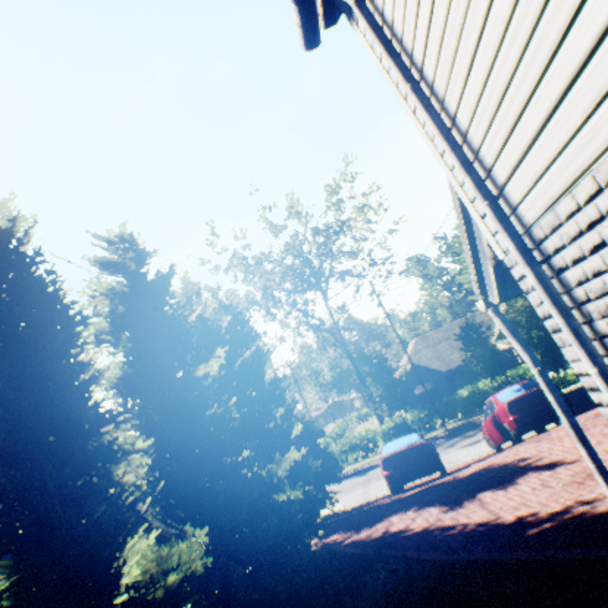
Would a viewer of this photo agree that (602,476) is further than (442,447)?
No

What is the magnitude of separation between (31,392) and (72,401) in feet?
2.18

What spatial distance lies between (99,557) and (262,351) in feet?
56.6

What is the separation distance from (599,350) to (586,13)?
219cm

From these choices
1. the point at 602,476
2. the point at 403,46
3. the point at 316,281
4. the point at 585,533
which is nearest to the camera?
the point at 403,46

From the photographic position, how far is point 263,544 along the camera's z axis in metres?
11.2

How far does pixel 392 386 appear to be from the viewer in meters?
36.4

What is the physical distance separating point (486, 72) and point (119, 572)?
25.3 ft

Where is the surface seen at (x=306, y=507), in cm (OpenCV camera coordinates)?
(-7, 665, 1643)

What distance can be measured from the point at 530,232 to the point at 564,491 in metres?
7.24

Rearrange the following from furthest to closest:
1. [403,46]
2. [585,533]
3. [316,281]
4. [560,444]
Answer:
[316,281] → [560,444] → [585,533] → [403,46]

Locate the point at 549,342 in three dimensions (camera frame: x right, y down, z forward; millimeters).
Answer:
(12548, 1832, 26619)

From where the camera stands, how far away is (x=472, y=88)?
126 inches

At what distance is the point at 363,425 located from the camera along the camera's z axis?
3227 inches

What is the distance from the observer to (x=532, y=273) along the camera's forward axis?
350cm

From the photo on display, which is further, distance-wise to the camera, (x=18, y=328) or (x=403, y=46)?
(x=18, y=328)

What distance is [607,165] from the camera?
2404mm

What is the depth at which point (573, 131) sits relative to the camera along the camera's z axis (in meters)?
2.50

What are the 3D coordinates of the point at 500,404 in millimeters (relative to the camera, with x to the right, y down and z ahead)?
(5968, 3031, 15956)

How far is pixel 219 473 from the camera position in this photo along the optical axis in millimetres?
12478

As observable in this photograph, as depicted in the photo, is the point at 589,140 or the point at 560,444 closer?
the point at 589,140

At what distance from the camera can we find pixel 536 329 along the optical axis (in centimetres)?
2643

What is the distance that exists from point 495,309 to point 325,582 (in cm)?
583
